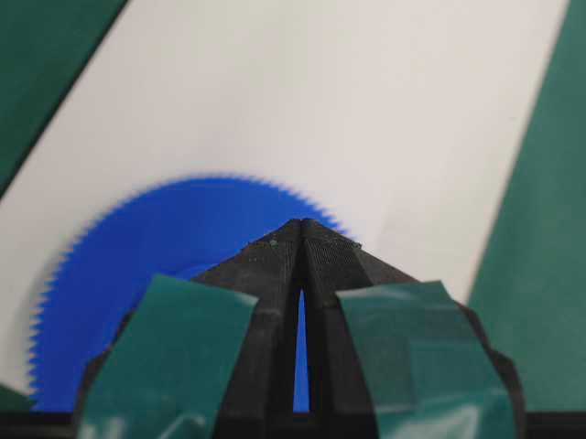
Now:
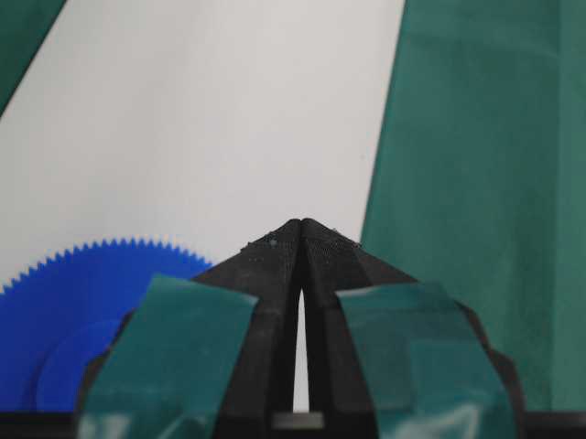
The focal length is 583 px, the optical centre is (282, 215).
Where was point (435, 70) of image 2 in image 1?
out of view
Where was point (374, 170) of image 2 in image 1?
[518, 149]
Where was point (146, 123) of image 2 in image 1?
[271, 58]
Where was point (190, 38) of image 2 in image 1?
out of view
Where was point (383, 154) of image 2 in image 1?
[532, 132]
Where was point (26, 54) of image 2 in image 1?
out of view
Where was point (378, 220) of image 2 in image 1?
[513, 208]
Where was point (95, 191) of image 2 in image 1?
[209, 128]
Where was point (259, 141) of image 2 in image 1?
[394, 96]
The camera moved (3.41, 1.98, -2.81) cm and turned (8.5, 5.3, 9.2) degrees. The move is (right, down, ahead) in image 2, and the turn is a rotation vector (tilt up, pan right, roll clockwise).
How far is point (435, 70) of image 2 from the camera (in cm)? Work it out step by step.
In image 1: out of view, so can't triangulate
Depth ≈ 35.4 cm
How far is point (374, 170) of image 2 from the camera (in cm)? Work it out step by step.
In image 1: (518, 149)
Lens distortion: small
Corrected for the turn = (518, 149) rotated by (-8.5, -5.3, -9.2) degrees = (449, 205)
Parallax in x = 449 - 374 = 75 px
Pixels from centre = 449 - 282 = 167 px
Depth = (focal length * move right - pixels from centre * move ahead) / parallax = (583 * 3.41 - 167 * (-2.81)) / 75 = (1988.03 - (-469.27)) / 75 = 2457.3 / 75 = 32.8 cm
